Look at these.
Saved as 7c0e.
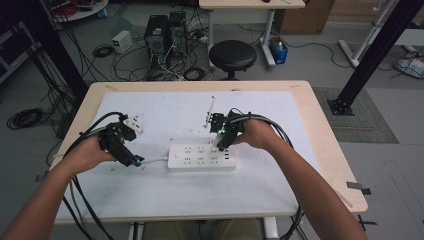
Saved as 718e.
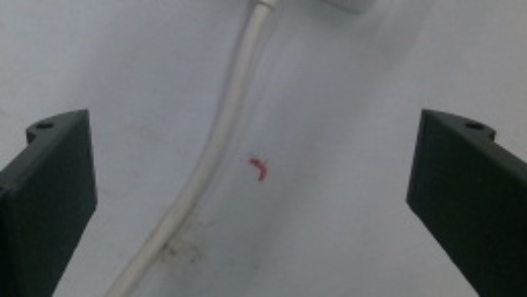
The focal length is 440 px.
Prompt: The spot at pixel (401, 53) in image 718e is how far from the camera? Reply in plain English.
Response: 20.4cm or so.

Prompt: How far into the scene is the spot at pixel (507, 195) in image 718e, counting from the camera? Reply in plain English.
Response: That's 8.4cm.

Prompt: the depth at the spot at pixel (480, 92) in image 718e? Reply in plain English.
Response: 20.4cm from the camera.

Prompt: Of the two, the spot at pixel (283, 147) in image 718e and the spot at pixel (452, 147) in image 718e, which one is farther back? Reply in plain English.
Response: My answer is the spot at pixel (283, 147) in image 718e.

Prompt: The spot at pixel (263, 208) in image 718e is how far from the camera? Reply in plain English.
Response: Maybe 20.3cm.

